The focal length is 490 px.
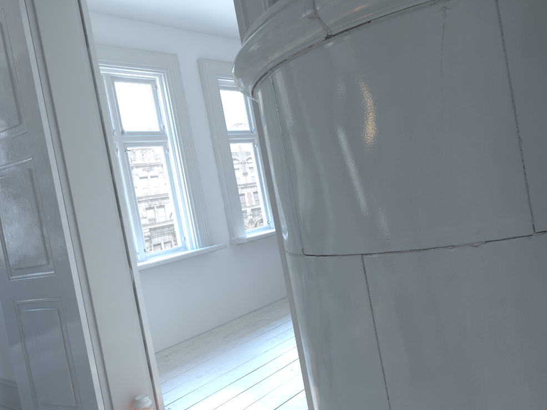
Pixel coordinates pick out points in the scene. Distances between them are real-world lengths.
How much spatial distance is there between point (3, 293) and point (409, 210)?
8.82ft

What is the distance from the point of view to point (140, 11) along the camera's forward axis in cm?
417

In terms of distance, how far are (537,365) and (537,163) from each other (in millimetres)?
258

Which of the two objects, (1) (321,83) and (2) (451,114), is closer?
(2) (451,114)

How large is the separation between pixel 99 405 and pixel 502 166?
2360mm

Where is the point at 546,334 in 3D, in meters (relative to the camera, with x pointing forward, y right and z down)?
(0.62, 0.35, 0.17)

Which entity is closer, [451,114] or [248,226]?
[451,114]

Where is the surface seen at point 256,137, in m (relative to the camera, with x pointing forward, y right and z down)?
(5.36, -0.19, -0.73)

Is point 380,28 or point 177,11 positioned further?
point 177,11

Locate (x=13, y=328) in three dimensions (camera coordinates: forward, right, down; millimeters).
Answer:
(2705, -1436, 681)

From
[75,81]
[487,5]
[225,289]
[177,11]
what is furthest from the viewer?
[225,289]

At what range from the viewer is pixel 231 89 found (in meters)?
5.20

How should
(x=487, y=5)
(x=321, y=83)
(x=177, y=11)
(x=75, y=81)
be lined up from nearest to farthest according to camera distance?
(x=487, y=5)
(x=321, y=83)
(x=75, y=81)
(x=177, y=11)

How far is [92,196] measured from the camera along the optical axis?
8.32 feet

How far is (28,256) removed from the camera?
2561mm

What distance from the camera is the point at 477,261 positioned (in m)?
0.64

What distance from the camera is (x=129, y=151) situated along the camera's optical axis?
162 inches

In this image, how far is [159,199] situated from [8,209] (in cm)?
179

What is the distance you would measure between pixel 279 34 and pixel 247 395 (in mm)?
2418

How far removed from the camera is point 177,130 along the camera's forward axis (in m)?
4.43

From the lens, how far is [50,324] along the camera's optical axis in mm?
2525

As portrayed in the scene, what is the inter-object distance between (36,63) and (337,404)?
7.54ft

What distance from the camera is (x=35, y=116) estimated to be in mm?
2411
